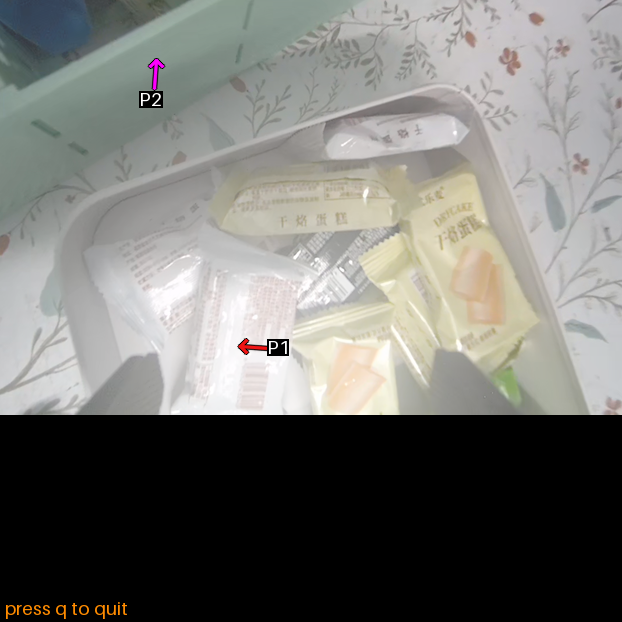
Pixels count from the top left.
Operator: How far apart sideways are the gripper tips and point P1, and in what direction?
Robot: left: 2.2 cm
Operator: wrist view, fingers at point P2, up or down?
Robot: up
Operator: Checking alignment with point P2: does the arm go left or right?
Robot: left
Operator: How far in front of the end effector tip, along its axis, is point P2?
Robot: 7.0 cm
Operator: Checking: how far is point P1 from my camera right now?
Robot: 17.2 cm
